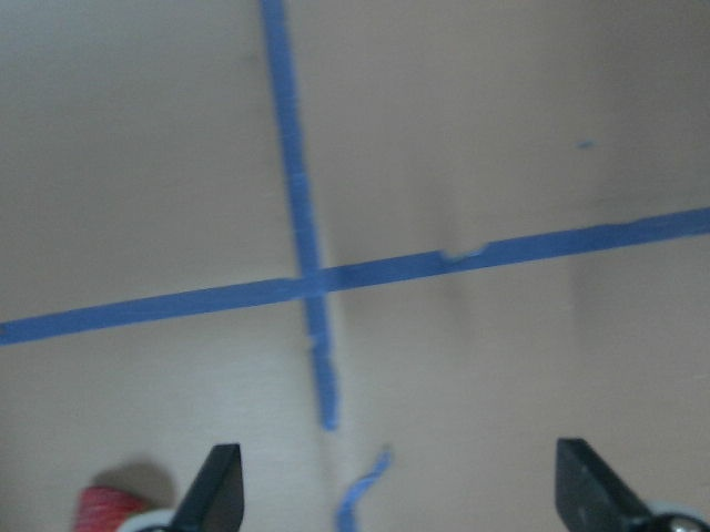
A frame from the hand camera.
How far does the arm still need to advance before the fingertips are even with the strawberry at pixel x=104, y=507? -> approximately 5.3 centimeters
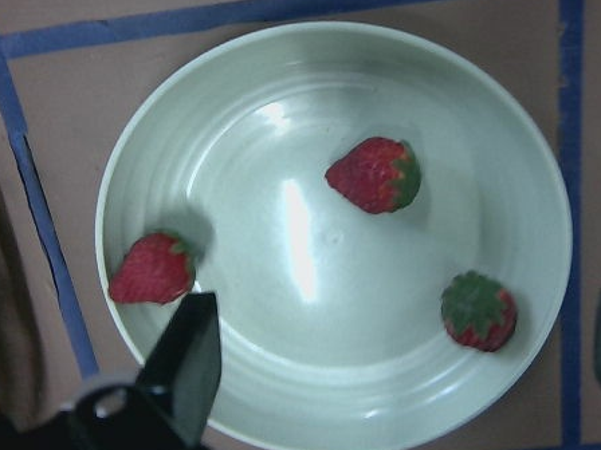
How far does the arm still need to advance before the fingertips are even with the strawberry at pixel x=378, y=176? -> approximately 9.0 centimeters
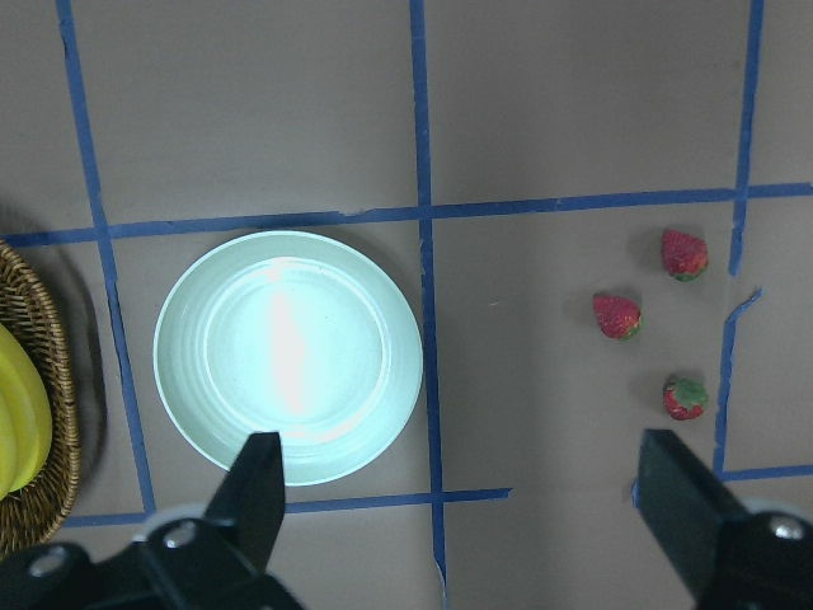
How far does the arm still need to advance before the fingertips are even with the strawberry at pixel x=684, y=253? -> approximately 28.4 centimeters
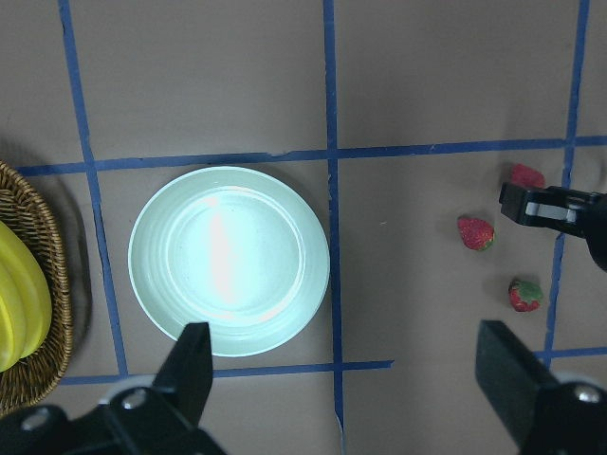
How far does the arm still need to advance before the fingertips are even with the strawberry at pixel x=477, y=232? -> approximately 28.2 centimeters
